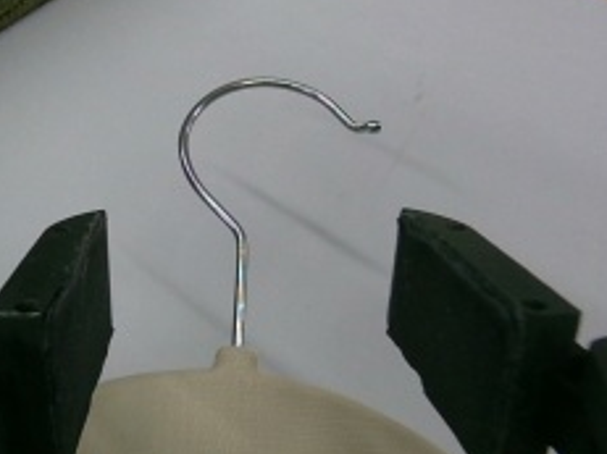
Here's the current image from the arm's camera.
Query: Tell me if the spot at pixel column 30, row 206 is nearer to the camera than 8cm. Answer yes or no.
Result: No.
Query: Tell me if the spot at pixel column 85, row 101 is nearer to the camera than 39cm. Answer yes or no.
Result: Yes.
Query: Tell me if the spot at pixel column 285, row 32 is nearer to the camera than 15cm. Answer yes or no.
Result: No.
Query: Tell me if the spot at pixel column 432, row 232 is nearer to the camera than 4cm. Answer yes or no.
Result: No.
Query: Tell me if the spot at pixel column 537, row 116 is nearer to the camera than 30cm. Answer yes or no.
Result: Yes.
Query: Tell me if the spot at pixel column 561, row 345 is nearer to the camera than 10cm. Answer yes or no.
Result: Yes.
